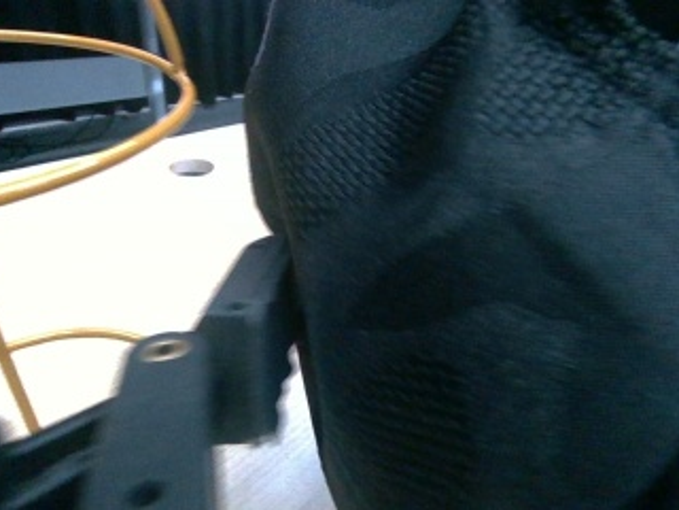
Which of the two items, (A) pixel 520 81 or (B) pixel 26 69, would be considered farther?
(B) pixel 26 69

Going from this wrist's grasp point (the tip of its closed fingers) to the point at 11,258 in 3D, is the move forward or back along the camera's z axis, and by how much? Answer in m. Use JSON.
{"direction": "forward", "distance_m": 0.248}

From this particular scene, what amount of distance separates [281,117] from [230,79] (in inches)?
102.10

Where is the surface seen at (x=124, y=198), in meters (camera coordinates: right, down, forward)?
(-0.208, -0.054, 0.451)

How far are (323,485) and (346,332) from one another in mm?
200

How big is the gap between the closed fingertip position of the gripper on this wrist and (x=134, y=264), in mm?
311

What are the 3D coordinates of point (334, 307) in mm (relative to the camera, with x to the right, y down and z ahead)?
(-1, 8, 69)

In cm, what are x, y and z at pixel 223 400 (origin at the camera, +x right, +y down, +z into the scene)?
(-2.0, 2.5, 8.0)

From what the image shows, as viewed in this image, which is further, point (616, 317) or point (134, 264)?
point (134, 264)

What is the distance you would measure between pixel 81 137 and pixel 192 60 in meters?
0.658

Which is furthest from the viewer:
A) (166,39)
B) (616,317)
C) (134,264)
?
(134,264)

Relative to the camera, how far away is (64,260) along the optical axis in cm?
36.6

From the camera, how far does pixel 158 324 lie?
1.046 feet

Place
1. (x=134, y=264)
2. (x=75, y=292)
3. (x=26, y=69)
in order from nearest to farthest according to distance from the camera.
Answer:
(x=75, y=292), (x=134, y=264), (x=26, y=69)

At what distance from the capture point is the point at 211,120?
90.24 inches

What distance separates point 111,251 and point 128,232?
30 millimetres

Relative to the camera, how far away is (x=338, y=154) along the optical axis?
66 mm

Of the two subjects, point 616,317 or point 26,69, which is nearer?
point 616,317

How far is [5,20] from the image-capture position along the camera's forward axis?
163.0cm

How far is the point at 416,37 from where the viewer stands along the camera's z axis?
0.062 m

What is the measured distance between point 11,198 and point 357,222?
8.0 centimetres

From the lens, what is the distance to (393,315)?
0.210 feet

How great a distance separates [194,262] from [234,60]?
2.284m

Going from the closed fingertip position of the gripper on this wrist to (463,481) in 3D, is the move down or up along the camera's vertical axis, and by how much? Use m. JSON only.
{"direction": "down", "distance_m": 0.023}

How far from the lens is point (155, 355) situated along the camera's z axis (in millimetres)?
74

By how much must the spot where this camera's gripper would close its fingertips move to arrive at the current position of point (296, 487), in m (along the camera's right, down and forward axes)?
(-0.035, 0.111, 0.122)

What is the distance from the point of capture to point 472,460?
0.198 ft
